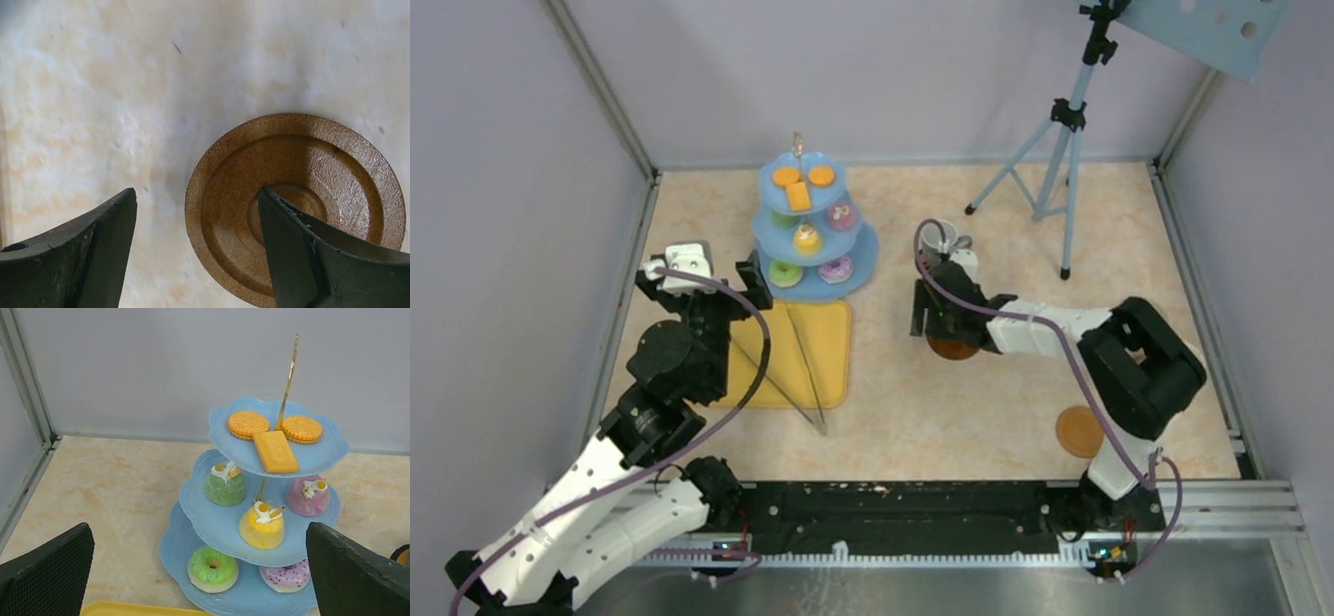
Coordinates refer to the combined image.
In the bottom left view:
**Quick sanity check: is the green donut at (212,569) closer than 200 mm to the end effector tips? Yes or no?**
no

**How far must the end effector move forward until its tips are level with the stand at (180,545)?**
about 199 mm

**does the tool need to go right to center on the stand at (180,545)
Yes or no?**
no

